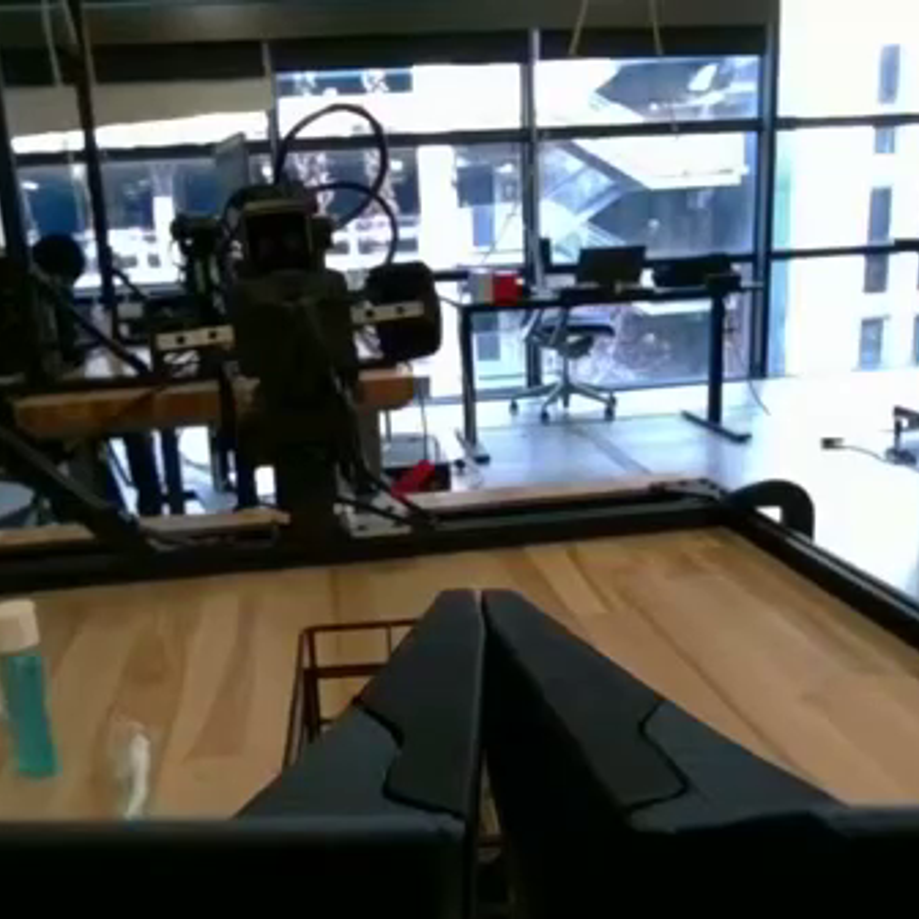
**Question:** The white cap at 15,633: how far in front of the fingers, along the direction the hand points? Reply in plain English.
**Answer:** Roughly 11.3in ahead of the tips.

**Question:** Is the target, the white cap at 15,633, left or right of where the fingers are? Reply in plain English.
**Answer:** For the white cap at 15,633, it's left.

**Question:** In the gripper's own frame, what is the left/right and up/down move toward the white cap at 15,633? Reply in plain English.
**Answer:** Shift 8.0in left and 6.5in down.

